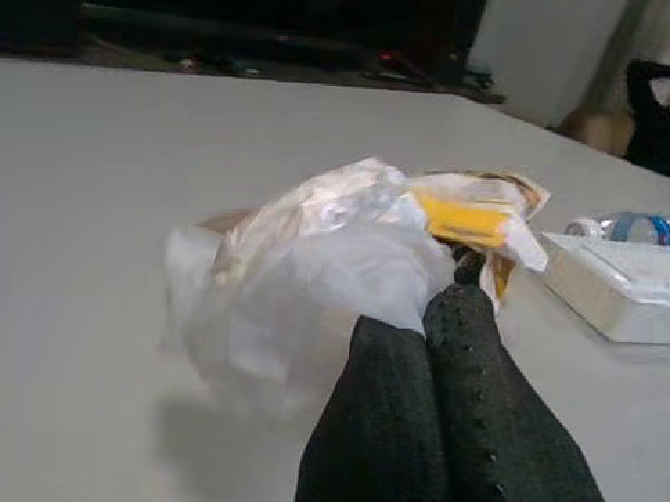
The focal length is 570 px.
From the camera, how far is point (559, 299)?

Around 37.0 cm.

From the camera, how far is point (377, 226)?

Around 10.8 cm.

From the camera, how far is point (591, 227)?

Around 42.7 cm.

